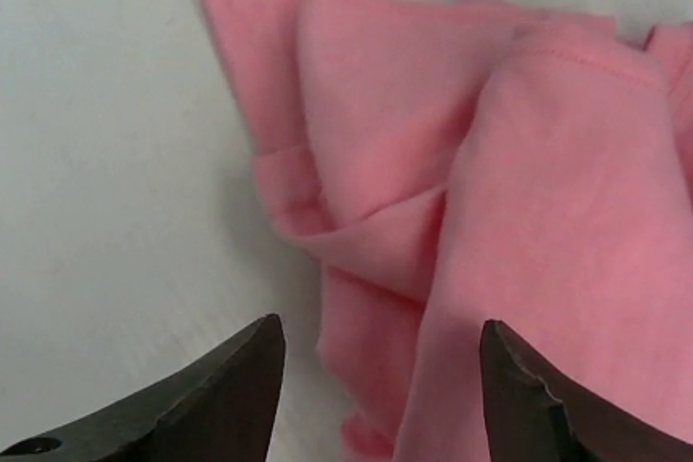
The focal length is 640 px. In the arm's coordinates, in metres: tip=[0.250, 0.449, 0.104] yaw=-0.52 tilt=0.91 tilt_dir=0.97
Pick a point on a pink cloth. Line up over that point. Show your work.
Pink cloth: at (477, 161)
Spot straight below the gripper: (373, 325)
Gap right in the picture ≈ 0.025 m
Gap up in the picture ≈ 0.044 m
Picture right, in the arm's axes = (cos(yaw), sin(yaw)) = (cos(-0.52), sin(-0.52)) = (0.868, -0.497)
Picture up, in the arm's axes = (-sin(yaw), cos(yaw)) = (0.497, 0.868)
Move = gap right × picture right + gap up × picture up = 0.025 × (0.868, -0.497) + 0.044 × (0.497, 0.868) = (0.044, 0.026) m
Target = tip + move = (0.250, 0.449) + (0.044, 0.026) = (0.294, 0.475) m
Length of the move = √(0.044² + 0.026²) = 0.051 m
Lined up to begin with (within 0.02 m)? 0.051 ≥ 0.02, so no
